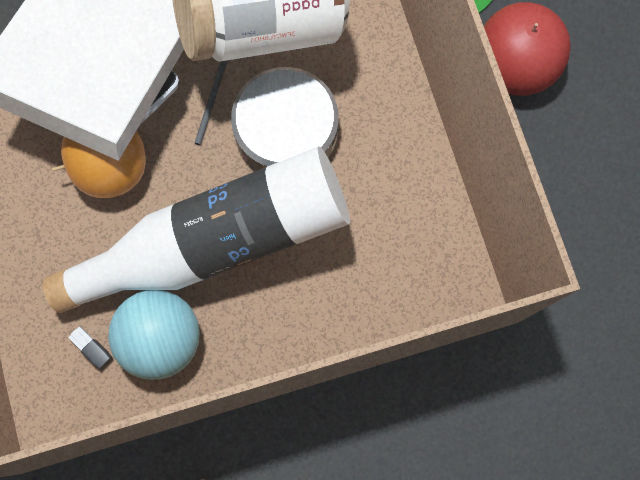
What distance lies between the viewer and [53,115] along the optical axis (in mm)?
611

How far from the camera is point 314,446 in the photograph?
0.67m

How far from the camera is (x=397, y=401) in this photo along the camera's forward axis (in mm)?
676

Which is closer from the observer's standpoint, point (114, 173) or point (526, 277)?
point (526, 277)

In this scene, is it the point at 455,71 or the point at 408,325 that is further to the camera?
the point at 408,325

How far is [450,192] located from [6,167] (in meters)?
0.36

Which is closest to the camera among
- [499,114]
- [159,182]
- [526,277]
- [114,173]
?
[499,114]

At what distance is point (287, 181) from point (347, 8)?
0.435 feet

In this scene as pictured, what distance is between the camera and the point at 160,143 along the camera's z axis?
717mm

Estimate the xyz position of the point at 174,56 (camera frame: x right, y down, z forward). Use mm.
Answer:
(-110, -138, 659)

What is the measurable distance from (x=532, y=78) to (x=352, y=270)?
0.20 metres

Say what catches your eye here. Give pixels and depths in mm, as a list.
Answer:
- ball (153, 334): 618 mm
- can (283, 116): 686 mm

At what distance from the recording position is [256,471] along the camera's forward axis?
665 mm

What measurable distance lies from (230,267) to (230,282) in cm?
6.2

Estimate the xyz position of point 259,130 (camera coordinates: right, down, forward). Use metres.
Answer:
(-0.047, -0.086, 0.683)

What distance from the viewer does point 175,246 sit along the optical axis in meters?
0.62

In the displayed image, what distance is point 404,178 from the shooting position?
71.1 cm

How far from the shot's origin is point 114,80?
0.63m
